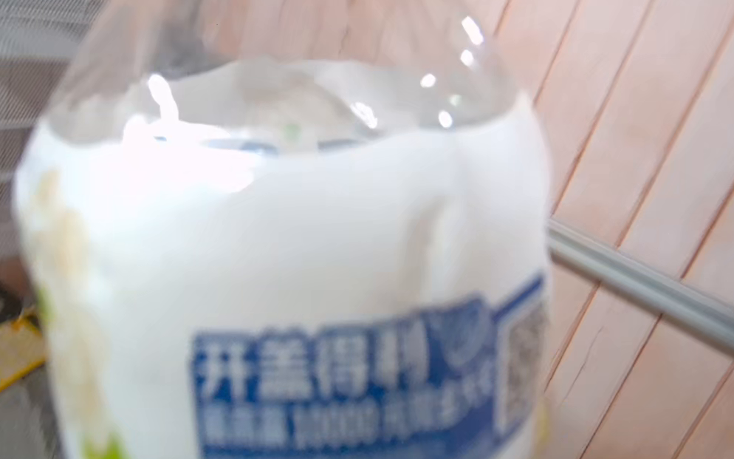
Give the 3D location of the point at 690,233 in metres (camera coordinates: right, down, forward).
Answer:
(0.340, -0.002, 0.575)

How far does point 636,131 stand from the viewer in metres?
0.574

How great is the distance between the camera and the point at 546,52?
0.593 m

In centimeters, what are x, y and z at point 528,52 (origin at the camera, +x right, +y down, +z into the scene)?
(19.1, -20.4, 60.2)

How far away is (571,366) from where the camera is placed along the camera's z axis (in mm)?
665

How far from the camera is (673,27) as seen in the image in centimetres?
53.7

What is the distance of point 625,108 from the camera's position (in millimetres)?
574

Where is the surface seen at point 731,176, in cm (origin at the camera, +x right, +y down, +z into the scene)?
(36.7, -5.6, 54.8)

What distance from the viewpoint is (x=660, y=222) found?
586mm

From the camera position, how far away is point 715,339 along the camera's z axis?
0.590m

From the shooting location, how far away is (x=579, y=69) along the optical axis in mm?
583

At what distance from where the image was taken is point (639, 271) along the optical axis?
57.5cm

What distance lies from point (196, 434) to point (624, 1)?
633mm

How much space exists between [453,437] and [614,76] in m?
0.607
